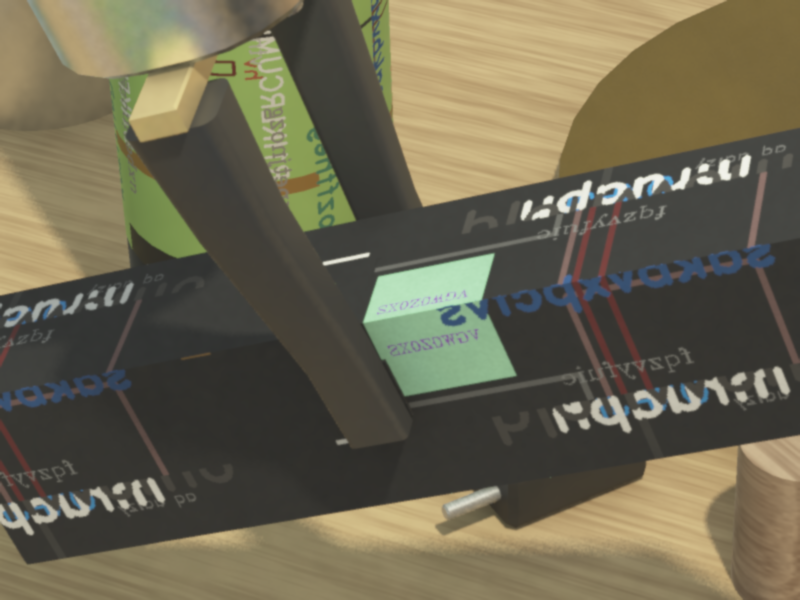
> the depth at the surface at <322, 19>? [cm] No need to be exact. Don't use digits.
fifty-nine centimetres
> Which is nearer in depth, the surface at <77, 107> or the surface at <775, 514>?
the surface at <775, 514>
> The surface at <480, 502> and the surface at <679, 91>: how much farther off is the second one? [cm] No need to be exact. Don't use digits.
fourteen centimetres
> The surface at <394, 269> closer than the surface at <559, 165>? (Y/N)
Y
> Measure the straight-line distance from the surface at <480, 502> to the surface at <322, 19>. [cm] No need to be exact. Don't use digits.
twenty centimetres
